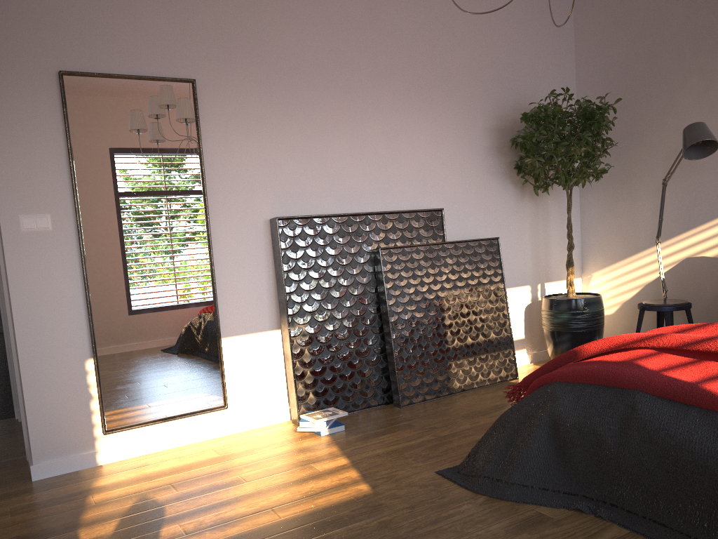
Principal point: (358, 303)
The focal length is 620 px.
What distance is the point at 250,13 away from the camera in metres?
3.56

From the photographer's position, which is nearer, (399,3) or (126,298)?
(126,298)

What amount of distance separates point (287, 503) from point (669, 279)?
3322mm

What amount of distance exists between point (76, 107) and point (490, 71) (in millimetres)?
2843

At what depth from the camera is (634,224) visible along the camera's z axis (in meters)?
4.69

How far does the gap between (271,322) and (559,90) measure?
9.81 ft

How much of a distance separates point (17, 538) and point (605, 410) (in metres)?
2.36

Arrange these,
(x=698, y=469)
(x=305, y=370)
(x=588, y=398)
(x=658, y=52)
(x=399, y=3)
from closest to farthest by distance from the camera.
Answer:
(x=698, y=469), (x=588, y=398), (x=305, y=370), (x=399, y=3), (x=658, y=52)

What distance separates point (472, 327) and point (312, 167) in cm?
152

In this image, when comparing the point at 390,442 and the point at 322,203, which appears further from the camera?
the point at 322,203

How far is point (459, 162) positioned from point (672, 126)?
4.91ft

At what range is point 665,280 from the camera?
4.53 metres

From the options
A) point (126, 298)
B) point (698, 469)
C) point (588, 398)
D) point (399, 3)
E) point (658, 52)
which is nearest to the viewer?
point (698, 469)

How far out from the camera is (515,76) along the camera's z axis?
4.64 metres

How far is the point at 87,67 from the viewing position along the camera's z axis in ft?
10.3

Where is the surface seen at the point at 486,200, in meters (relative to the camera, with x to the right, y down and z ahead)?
(0.94, -0.76, 4.57)

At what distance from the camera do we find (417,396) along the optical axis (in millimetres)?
3989

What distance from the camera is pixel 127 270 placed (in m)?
3.29

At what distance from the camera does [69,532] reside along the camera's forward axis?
2512mm

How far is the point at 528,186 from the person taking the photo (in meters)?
4.78

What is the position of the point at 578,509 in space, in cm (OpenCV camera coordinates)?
(84, 79, 238)

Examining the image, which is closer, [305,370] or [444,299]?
[305,370]

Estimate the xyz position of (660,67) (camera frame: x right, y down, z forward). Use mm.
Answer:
(2122, -1662, 4364)
